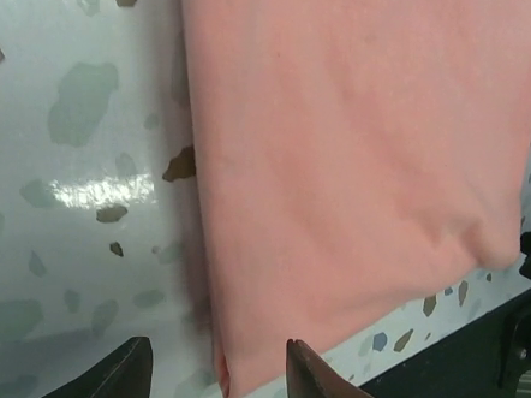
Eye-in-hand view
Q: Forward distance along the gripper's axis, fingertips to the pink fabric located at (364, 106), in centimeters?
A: 8.8 centimeters or so.
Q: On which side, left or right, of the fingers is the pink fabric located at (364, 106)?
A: For the pink fabric located at (364, 106), it's right.
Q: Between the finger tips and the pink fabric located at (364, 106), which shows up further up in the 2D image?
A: The pink fabric located at (364, 106) is further up in the 2D image.
